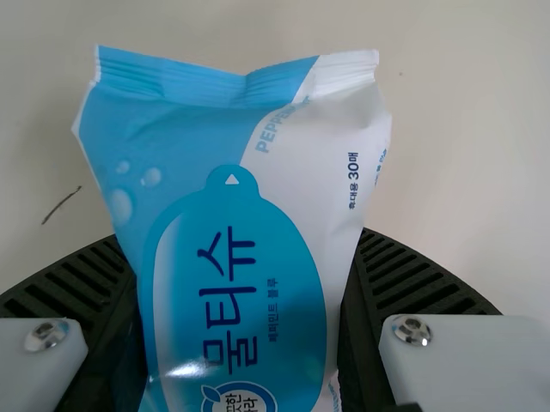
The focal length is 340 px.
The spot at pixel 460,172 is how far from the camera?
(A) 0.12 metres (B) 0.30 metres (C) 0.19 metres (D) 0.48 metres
(C) 0.19 metres
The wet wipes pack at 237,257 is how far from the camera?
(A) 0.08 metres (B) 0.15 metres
(A) 0.08 metres
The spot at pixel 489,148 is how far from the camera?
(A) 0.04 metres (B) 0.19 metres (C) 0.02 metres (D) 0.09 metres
(B) 0.19 metres
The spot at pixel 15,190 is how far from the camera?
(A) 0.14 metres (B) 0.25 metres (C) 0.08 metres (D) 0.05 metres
(A) 0.14 metres
